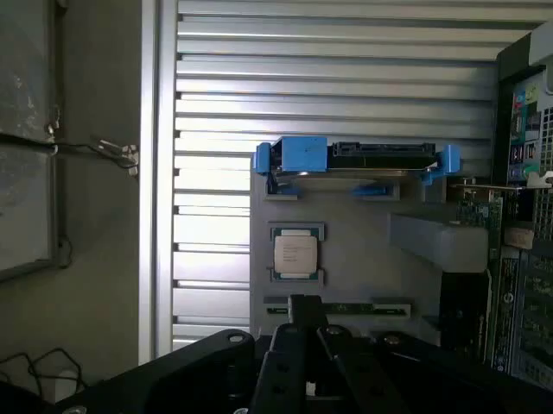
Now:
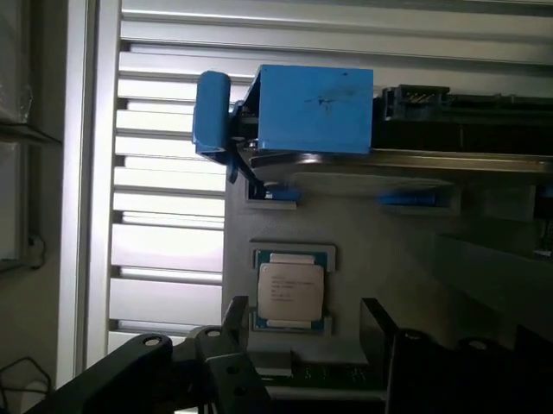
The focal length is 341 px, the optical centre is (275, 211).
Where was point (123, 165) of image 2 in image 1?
[178, 174]
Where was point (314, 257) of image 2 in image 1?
[310, 231]
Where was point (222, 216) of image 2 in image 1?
[248, 207]
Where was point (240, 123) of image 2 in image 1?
[274, 160]
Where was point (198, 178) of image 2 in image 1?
[231, 182]
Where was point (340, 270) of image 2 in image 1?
[327, 239]
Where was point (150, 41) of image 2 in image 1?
[196, 91]
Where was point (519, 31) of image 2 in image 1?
[441, 77]
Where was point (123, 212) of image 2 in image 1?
[179, 206]
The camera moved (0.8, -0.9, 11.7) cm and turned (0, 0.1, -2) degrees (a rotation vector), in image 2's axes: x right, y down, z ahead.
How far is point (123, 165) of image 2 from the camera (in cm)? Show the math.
Same point in image 1: (178, 174)
Lens distortion: small
Without the rotation = (178, 174) rotated by (0, -0.1, 2) degrees = (179, 171)
Shift in x = 179 − 123 = 56 px
Pixels from centre = 179 − 275 = -96 px
Depth = (focal length × move right − pixels from centre × move ahead) / shift = (341 × 0.8 − (-96) × 11.7) / 56 = (272.8 − (-1123.2)) / 56 = 1396 / 56 = 24.9 cm
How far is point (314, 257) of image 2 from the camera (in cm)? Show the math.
Same point in image 1: (310, 231)
Lens distortion: small
Without the rotation = (310, 231) rotated by (0, -0.1, 2) degrees = (309, 232)
Shift in y = 232 − 257 = -25 px
Pixels from centre = 232 − 211 = 21 px
Depth = (focal length × move down − pixels from centre × move ahead) / shift = (341 × (-0.9) − 21 × 11.7) / (-25) = (-306.9 − 245.7) / (-25) = -552.6 / (-25) = 22.1 cm
